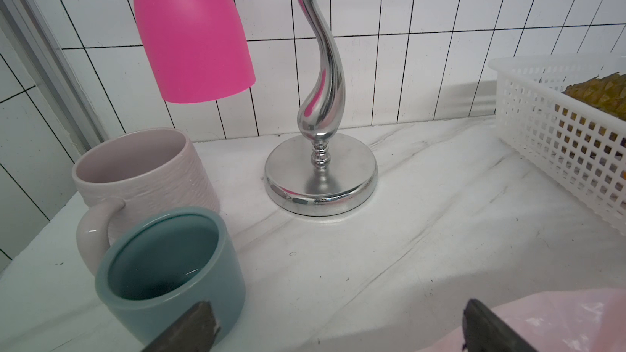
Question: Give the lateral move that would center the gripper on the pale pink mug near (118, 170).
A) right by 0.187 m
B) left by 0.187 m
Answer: B) left by 0.187 m

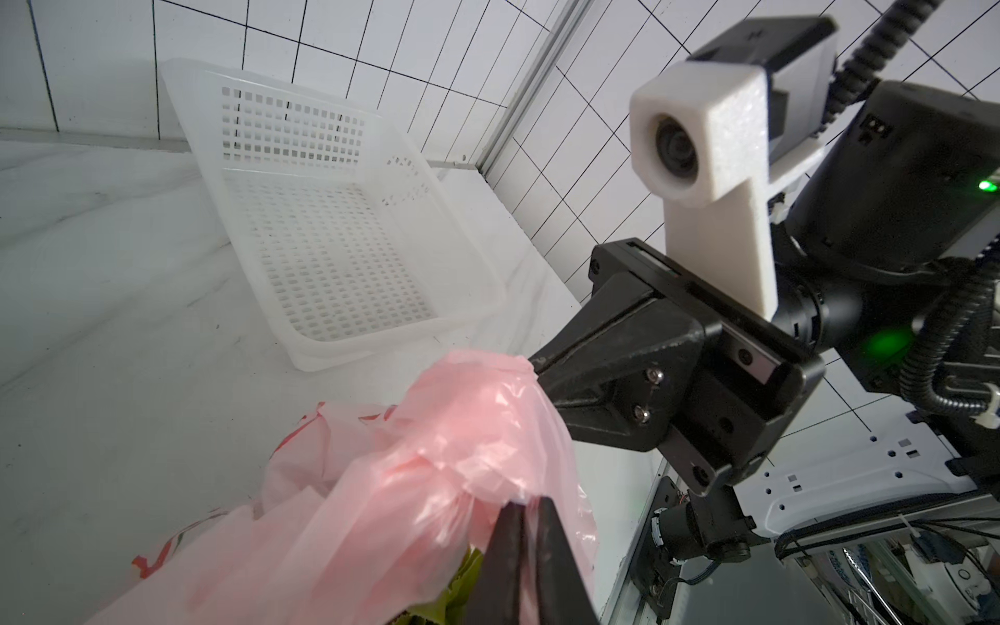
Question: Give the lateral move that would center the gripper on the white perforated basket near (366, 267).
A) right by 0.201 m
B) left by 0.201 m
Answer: B) left by 0.201 m

